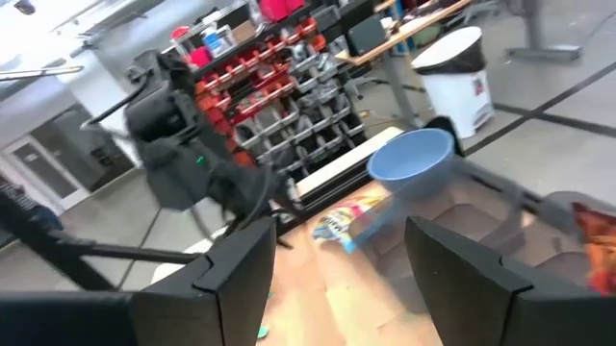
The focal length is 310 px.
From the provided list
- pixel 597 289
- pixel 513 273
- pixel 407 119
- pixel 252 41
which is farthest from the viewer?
pixel 407 119

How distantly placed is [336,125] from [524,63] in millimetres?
1726

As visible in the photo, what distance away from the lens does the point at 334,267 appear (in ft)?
1.69

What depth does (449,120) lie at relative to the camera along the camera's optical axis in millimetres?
661

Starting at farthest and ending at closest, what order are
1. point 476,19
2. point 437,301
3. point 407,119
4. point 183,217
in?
point 476,19, point 183,217, point 407,119, point 437,301

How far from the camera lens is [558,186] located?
144.8 cm

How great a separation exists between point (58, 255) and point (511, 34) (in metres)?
3.98

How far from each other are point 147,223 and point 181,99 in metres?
3.64

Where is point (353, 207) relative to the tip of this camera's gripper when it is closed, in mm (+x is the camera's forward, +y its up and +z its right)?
(423, -37, 65)

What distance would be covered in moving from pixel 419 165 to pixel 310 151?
68.95 inches

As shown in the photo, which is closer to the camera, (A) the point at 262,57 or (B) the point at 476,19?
(A) the point at 262,57

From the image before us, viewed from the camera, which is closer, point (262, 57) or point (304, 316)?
point (304, 316)

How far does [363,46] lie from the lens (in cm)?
208.9

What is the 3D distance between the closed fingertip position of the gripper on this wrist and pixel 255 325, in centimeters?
4.3

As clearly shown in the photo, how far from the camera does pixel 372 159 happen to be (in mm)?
593

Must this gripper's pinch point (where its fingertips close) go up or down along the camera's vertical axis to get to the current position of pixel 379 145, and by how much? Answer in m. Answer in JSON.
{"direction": "up", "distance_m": 0.091}

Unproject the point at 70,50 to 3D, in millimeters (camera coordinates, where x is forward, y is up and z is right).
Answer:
(4314, 1748, -3352)

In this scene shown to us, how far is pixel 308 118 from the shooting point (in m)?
2.25

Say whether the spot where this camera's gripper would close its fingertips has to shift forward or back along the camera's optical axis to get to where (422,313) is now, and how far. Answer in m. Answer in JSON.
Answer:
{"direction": "forward", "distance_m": 0.268}

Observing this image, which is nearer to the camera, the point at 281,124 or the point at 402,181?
the point at 402,181

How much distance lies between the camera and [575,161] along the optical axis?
1519 mm

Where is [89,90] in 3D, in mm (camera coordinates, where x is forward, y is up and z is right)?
(4578, 1251, -3267)

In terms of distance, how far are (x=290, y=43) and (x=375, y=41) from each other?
0.58m

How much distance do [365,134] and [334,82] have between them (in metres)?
0.45

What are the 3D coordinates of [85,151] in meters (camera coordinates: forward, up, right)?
(4.787, 0.365, -3.490)

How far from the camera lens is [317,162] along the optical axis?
2353 mm

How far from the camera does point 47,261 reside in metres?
0.58
